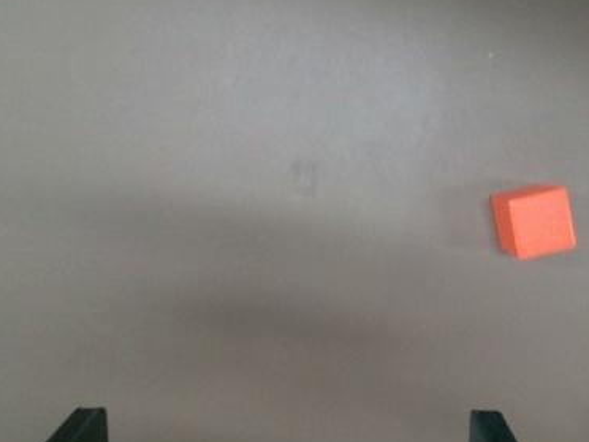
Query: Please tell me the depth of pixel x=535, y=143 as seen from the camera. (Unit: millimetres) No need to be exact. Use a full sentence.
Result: The camera's distance to pixel x=535, y=143 comes out to 520 millimetres.
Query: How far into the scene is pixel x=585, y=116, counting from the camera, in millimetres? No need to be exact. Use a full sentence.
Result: Seen from the camera, pixel x=585, y=116 lies at a depth of 516 millimetres.
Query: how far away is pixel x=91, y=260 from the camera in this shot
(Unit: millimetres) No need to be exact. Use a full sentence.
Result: Pixel x=91, y=260 has a depth from the camera of 542 millimetres.
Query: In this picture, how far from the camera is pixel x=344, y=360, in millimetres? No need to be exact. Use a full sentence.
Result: In this image, the depth of pixel x=344, y=360 is roughly 549 millimetres.
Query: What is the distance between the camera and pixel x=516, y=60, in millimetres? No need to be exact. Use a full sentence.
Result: The camera depth at pixel x=516, y=60 is 512 millimetres.
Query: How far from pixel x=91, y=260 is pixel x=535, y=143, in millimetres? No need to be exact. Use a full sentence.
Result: Measured in 3D, the distance from pixel x=535, y=143 to pixel x=91, y=260 is 399 millimetres.
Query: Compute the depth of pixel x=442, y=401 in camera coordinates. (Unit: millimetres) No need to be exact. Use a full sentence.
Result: Pixel x=442, y=401 is at a depth of 552 millimetres.
